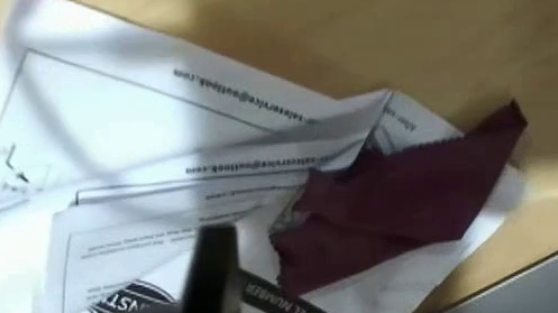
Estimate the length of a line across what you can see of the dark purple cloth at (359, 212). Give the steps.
True size ≈ 13.4 cm
Edges: (273, 243), (507, 160)
Apparent size = √((507 - 273)² + (243 - 160)²) = 248 px
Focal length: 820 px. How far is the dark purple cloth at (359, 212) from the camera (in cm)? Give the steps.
Distance from the camera = focal length · true size / apparent size = 820 · 13.4 / 248 = 44.3 cm
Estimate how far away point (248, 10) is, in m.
0.391
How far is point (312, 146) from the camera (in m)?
0.428
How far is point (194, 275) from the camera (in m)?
0.134
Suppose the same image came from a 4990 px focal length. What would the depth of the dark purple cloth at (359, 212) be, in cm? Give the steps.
Distance from the camera = focal length · true size / apparent size = 4990 · 13.4 / 248 = 269.6 cm
